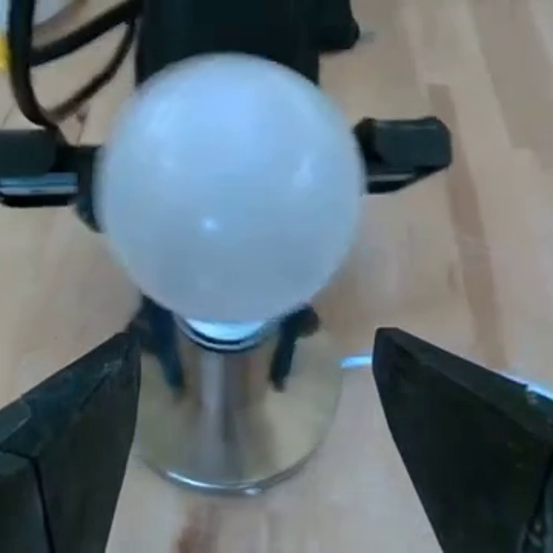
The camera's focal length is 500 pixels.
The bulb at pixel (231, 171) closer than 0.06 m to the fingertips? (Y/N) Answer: Y
